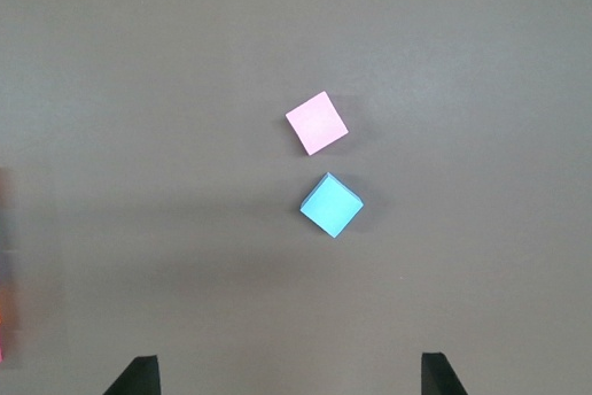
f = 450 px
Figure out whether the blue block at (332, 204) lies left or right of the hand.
The answer is right.
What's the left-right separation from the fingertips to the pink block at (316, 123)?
It comes to 0.009 m to the right.
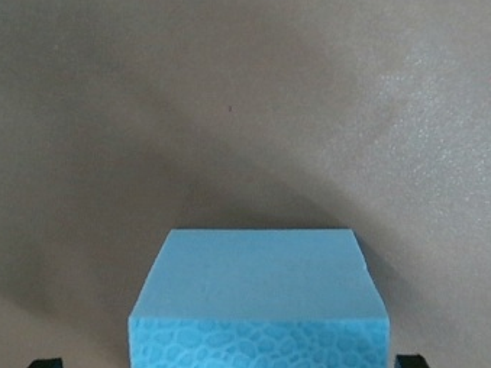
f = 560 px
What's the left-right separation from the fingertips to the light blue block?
It comes to 0.009 m to the right.
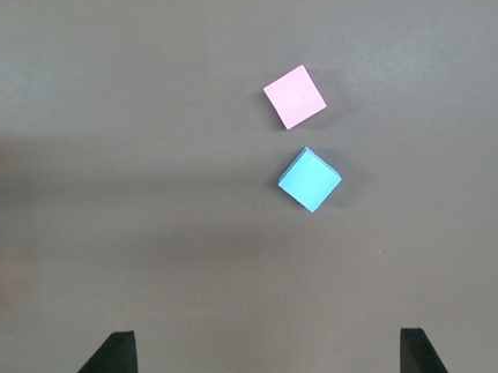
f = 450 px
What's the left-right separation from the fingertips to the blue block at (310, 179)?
It comes to 0.030 m to the right.
